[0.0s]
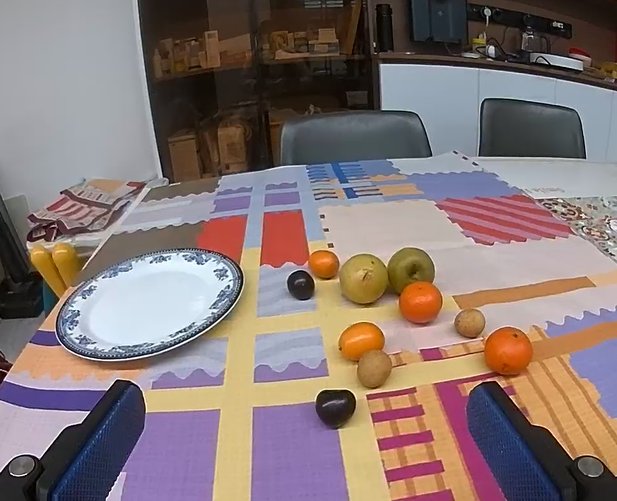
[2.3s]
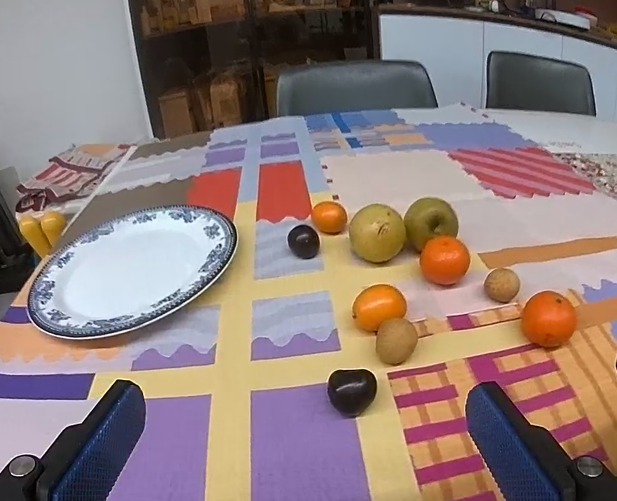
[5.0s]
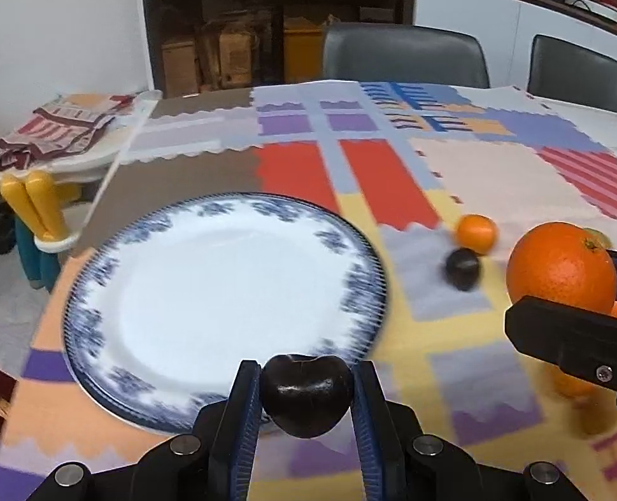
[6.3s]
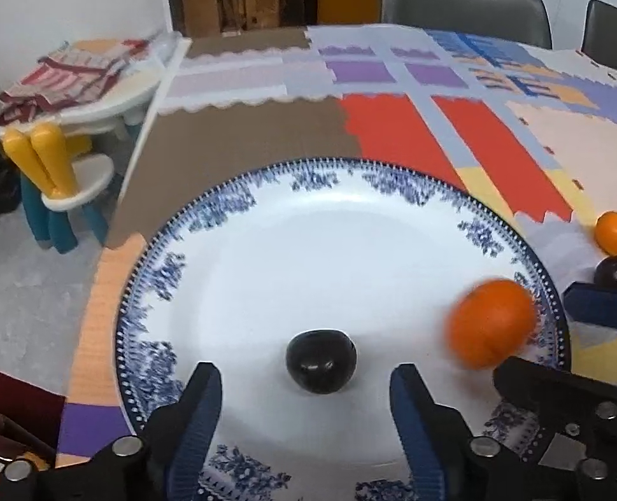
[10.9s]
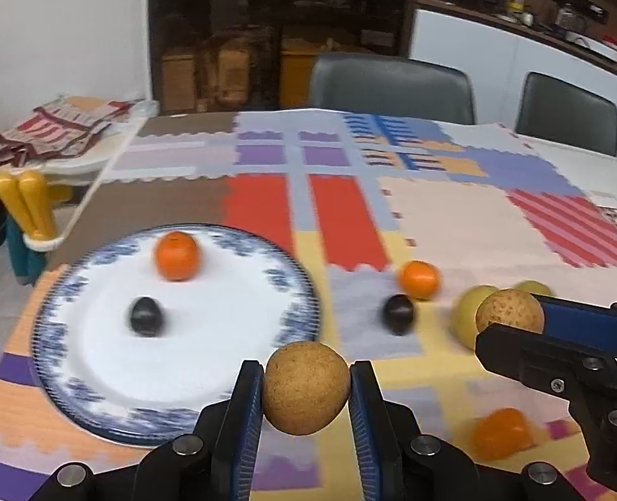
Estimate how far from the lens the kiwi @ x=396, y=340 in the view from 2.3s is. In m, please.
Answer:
0.23 m
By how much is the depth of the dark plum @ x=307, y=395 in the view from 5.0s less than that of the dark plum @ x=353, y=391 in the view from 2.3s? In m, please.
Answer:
0.10 m
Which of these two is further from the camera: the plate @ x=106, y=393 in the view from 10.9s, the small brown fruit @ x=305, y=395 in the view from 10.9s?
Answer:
the plate
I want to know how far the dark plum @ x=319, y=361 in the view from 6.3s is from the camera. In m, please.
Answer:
0.14 m
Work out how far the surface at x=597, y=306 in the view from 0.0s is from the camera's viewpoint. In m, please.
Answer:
0.34 m
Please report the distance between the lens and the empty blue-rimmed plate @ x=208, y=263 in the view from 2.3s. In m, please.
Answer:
0.34 m
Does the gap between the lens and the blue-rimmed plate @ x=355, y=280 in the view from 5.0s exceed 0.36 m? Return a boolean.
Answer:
false
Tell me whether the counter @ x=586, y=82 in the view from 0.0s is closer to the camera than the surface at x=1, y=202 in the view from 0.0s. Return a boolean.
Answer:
true
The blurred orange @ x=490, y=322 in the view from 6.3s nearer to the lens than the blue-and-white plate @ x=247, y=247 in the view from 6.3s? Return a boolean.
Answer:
true
